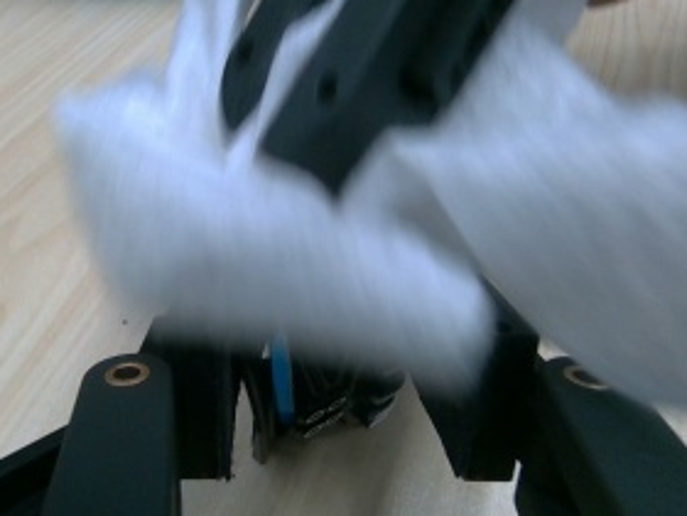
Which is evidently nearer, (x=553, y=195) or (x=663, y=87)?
(x=553, y=195)

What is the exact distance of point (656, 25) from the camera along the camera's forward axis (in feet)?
0.818

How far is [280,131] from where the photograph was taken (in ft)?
0.215

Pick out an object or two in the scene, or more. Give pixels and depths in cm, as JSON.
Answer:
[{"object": "blurred wipe", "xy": [285, 251], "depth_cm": 6.4}]

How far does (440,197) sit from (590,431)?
31 millimetres

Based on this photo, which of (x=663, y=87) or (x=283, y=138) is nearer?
(x=283, y=138)

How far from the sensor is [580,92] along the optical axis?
0.236ft

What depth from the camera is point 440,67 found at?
0.222ft

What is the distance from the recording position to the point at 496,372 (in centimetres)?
7.5

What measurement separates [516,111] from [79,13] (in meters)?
0.266

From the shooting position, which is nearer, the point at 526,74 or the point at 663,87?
the point at 526,74

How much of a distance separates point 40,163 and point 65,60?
7.1 centimetres

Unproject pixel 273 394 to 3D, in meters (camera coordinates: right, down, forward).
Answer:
(-0.013, 0.024, 0.093)

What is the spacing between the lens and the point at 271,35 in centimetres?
7.2

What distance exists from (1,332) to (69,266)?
28 millimetres

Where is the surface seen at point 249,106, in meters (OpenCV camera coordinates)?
(-0.013, -0.020, 0.070)

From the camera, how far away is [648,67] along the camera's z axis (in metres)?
0.230

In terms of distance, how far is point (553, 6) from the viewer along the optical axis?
0.074 meters
